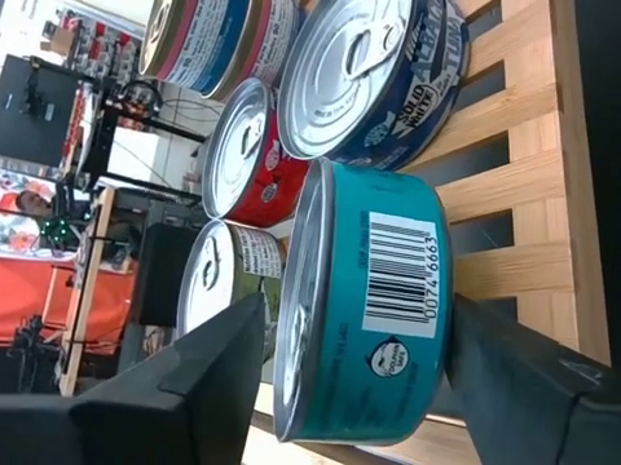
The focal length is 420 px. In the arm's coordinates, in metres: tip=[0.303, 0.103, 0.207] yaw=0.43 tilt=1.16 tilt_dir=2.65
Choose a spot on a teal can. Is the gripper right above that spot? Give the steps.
Teal can: pixel (369, 310)
Going straight down, the gripper lands at: (352, 309)
Error right in the image: about 0.014 m
Error up in the image: about -0.005 m
Image right, in the arm's axes = (cos(yaw), sin(yaw)) = (cos(0.43), sin(0.43)) = (0.909, 0.417)
Image up, in the arm's axes = (-sin(yaw), cos(yaw)) = (-0.417, 0.909)
Move = error right * image right + error up * image up = 0.014 * (0.909, 0.417) + (-0.005) * (-0.417, 0.909) = (0.015, 0.001) m
Target = tip + move = (0.303, 0.103) + (0.015, 0.001) = (0.318, 0.104) m
Length of the move = sqrt(0.015^2 + 0.001^2) = 0.015 m
Lined up (within 0.02 m)? 0.015 < 0.02, so yes
